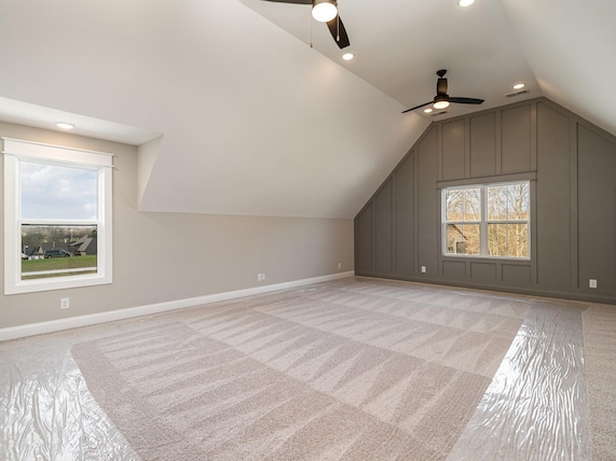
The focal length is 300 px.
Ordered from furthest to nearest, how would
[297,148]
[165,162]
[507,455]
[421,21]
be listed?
[297,148] > [165,162] > [421,21] > [507,455]

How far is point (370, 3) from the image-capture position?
278 cm

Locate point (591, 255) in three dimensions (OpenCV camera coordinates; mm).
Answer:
(4440, 396, 4608)

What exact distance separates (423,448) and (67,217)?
4.36 metres

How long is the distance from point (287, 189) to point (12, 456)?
4.39 meters

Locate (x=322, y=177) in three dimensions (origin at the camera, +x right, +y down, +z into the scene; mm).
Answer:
(269, -1004, 5591)

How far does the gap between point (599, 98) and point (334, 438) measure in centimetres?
457

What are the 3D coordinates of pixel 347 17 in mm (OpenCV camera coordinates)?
(403, -2140, 2984)

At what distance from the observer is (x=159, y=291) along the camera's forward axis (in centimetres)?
426

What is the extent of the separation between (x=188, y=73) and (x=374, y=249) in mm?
5375

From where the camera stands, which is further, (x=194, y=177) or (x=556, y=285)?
(x=556, y=285)

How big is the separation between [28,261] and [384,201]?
6182mm

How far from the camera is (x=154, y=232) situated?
4.24m

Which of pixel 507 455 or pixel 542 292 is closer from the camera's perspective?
pixel 507 455

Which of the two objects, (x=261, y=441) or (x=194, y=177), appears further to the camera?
(x=194, y=177)

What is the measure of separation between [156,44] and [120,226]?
2.32 metres

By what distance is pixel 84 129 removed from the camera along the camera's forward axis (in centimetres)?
347

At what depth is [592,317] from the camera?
386cm

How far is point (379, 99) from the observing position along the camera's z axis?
4.79 m

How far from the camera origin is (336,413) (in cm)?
190

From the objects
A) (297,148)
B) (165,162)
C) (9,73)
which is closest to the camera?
(9,73)

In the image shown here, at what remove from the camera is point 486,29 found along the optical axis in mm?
3192

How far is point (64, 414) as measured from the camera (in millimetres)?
1895
